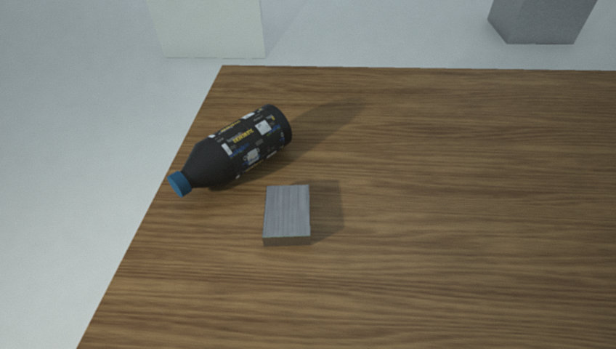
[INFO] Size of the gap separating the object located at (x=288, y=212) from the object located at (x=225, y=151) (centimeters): 3.8
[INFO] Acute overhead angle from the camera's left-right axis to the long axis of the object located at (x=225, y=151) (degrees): 46
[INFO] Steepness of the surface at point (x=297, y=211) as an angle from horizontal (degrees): 0
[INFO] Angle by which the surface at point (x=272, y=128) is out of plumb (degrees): 41
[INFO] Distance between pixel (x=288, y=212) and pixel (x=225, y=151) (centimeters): 10.7
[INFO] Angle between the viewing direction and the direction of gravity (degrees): 45
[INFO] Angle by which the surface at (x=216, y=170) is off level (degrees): 68
